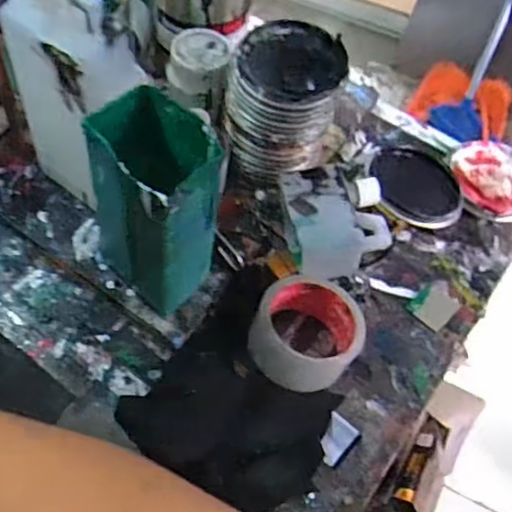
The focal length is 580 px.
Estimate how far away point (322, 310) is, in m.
0.483
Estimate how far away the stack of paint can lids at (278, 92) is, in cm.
56.6
